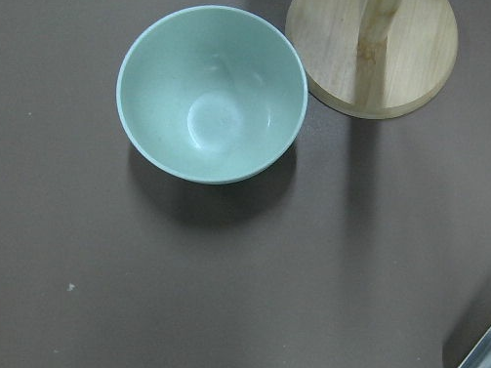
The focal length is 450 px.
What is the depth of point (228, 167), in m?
0.35
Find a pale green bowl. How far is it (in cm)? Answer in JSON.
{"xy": [213, 91], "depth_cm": 36.8}
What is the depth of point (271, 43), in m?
0.34
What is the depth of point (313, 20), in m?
0.39
